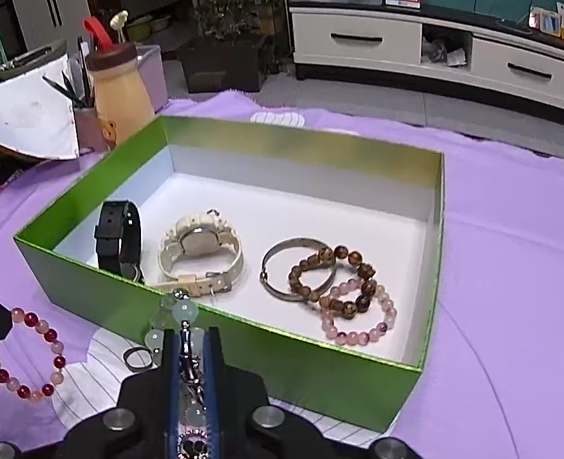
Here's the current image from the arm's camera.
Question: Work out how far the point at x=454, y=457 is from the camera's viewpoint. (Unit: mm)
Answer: The camera is 194 mm from the point at x=454, y=457.

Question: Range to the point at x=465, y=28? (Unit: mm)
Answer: 1463 mm from the camera.

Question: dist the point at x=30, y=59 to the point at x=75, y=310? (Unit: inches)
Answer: Around 20.1 in, point to point.

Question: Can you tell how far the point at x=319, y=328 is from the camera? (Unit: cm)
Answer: Estimated at 26.9 cm.

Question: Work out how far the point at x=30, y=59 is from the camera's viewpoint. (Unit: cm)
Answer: Looks like 52.8 cm.

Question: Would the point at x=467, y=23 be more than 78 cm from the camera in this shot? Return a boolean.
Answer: true

